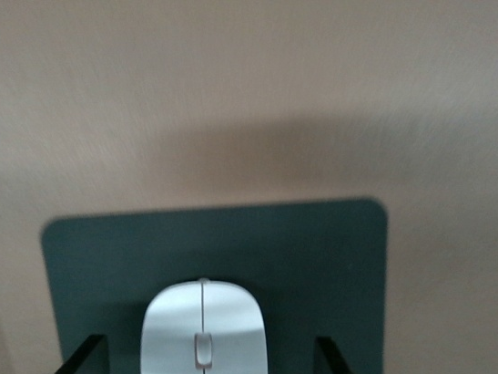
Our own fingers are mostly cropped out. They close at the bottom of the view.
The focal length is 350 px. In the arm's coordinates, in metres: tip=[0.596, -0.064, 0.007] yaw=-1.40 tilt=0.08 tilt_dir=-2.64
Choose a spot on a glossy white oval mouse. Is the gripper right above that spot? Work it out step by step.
Glossy white oval mouse: pixel (203, 360)
Going straight down, the gripper lands at: (211, 356)
Gap right in the picture ≈ -0.003 m
Gap up in the picture ≈ 0.005 m
Picture right, in the arm's axes = (cos(yaw), sin(yaw)) = (cos(-1.40), sin(-1.40)) = (0.170, -0.985)
Picture up, in the arm's axes = (-sin(yaw), cos(yaw)) = (0.985, 0.170)
Move = gap right × picture right + gap up × picture up = -0.003 × (0.170, -0.985) + 0.005 × (0.985, 0.170) = (0.004, 0.004) m
Target = tip + move = (0.596, -0.064) + (0.004, 0.004) = (0.600, -0.060) m
Length of the move = √(0.004² + 0.004²) = 0.006 m
Lined up (within 0.02 m)? 0.006 < 0.02, so yes
